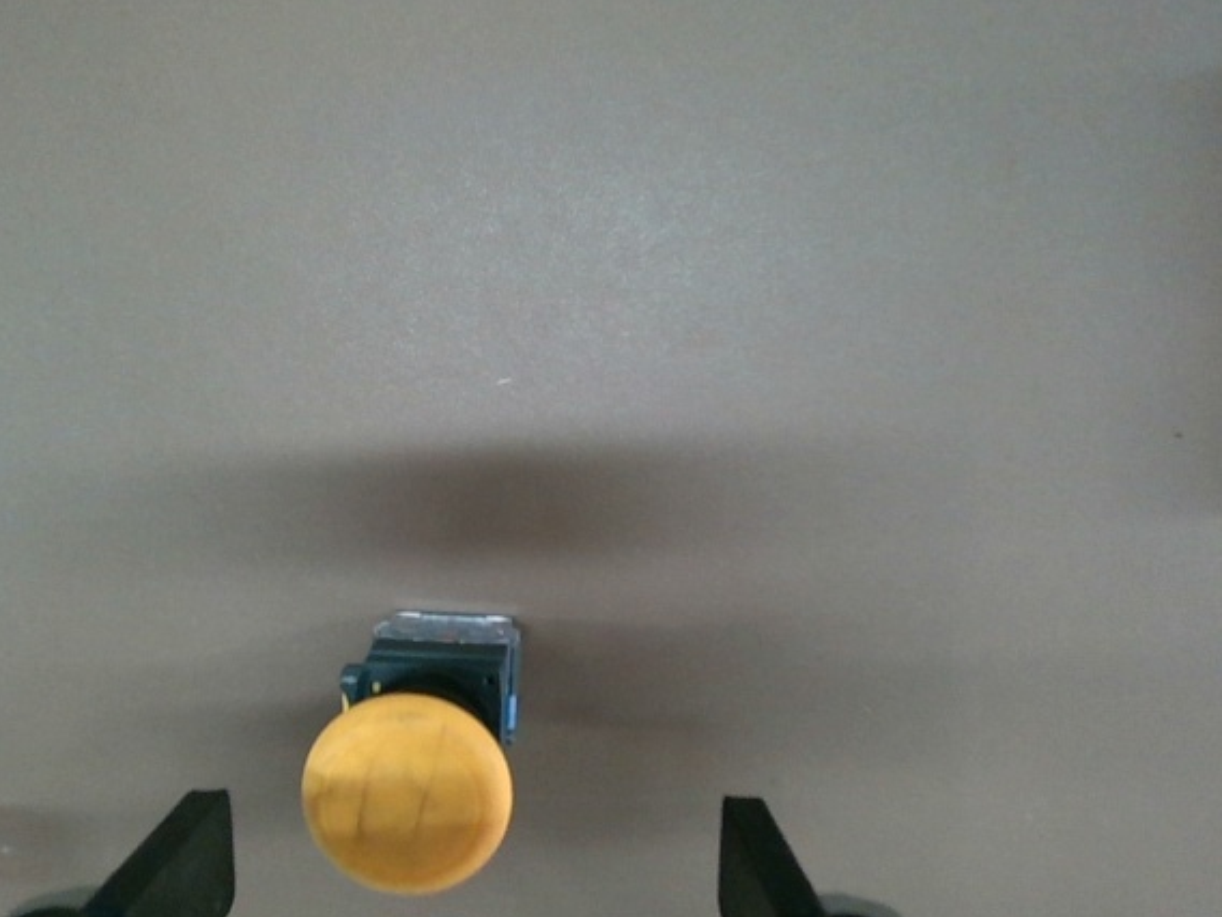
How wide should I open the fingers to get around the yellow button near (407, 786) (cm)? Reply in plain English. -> The physical width of the yellow button near (407, 786) comes out to 3.8 centimetres.
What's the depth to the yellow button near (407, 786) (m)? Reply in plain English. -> In camera coordinates, the yellow button near (407, 786) has a depth of 0.151 metres.
